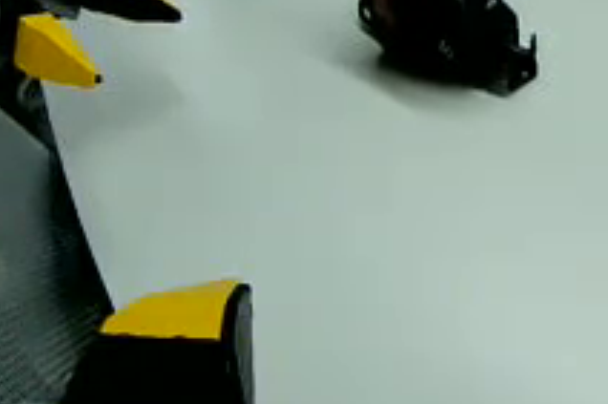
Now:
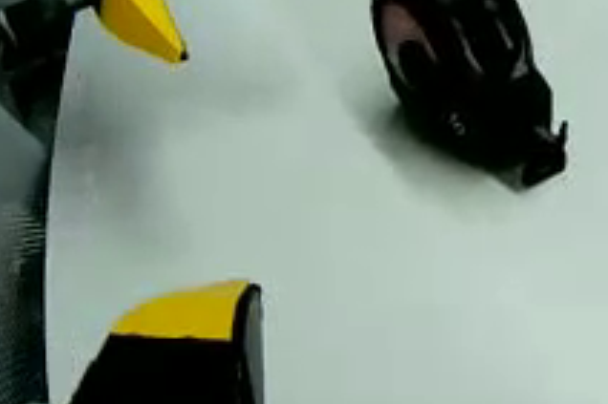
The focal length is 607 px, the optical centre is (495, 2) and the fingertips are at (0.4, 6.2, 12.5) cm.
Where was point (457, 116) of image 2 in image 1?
[445, 42]
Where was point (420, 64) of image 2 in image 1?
[410, 3]
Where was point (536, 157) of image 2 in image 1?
[513, 66]
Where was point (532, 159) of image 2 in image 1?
[509, 68]
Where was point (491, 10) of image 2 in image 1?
out of view
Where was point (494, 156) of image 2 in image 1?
[477, 71]
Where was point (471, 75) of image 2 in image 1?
[456, 6]
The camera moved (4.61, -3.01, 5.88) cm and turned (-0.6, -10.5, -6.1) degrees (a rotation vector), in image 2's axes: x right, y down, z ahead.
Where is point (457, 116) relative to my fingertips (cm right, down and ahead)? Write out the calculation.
Match in image 1: (445, 42)
Lens distortion: small
With the camera's turn undone = (445, 42) rotated by (0.6, 10.5, 6.1) degrees = (553, 36)
Disparity in x = 553 - 457 = 96 px
Pixels from centre = 553 - 495 = 58 px
Depth = (focal length × move right - pixels from centre × move ahead) / disparity = (607 × 4.61 - 58 × 5.88) / 96 = (2798.27 - 341.04) / 96 = 2457.23 / 96 = 25.6 cm
Right of the camera = (x - centre x) × depth / focal length = (457 - 495) × 25.6 / 607 = -1.6 cm
Down from the camera = (y - centre y) × depth / focal length = (116 - 2) × 25.6 / 607 = 4.8 cm
Offset = (right, down, depth) - fingertips = (-1.6, 4.8, 25.6) - (0.4, 6.2, 12.5) = (-2.0, -1.4, 13.1) cm
Would closing now pinch that exact spot? no
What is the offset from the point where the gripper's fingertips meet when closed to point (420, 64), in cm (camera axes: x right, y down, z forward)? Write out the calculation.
Match in image 1: (410, 3)
Lens distortion: small
With the camera's turn undone = (410, 3) rotated by (0.6, 10.5, 6.1) degrees = (522, -6)
Disparity in x = 522 - 420 = 102 px
Pixels from centre = 522 - 495 = 27 px
Depth = (focal length × move right - pixels from centre × move ahead) / disparity = (607 × 4.61 - 27 × 5.88) / 102 = (2798.27 - 158.76) / 102 = 2639.51 / 102 = 25.9 cm
Right of the camera = (x - centre x) × depth / focal length = (420 - 495) × 25.9 / 607 = -3.2 cm
Down from the camera = (y - centre y) × depth / focal length = (64 - 2) × 25.9 / 607 = 2.6 cm
Offset = (right, down, depth) - fingertips = (-3.2, 2.6, 25.9) - (0.4, 6.2, 12.5) = (-3.6, -3.6, 13.4) cm
Would closing now pinch that exact spot? no
